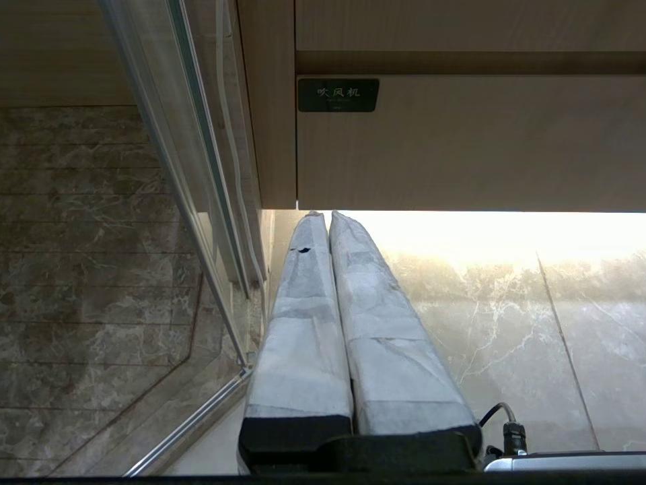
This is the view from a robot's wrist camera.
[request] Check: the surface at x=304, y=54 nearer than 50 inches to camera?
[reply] yes
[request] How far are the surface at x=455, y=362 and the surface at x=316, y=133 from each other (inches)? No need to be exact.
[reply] 18 inches
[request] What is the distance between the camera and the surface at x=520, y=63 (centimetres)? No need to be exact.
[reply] 50 centimetres
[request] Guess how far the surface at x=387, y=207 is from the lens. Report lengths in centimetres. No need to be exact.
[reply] 70 centimetres
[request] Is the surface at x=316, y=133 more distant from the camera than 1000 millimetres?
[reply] no
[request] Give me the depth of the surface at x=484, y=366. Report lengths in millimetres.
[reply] 758 millimetres
